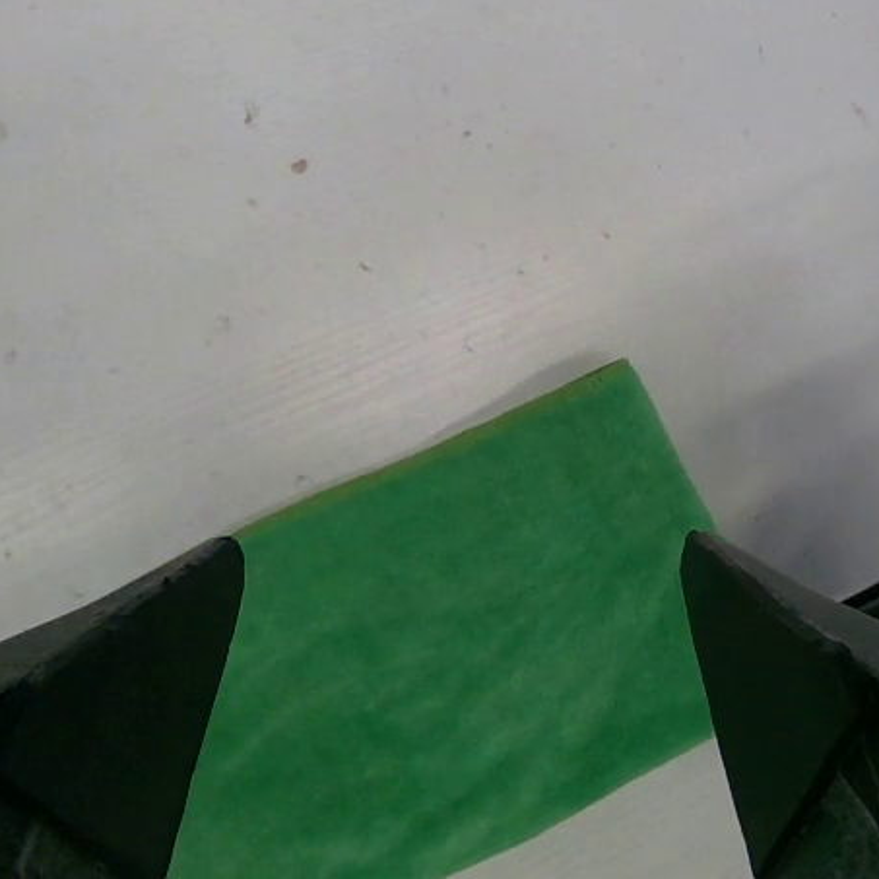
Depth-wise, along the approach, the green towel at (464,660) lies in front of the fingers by 2 inches.
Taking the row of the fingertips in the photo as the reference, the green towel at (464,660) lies below it.
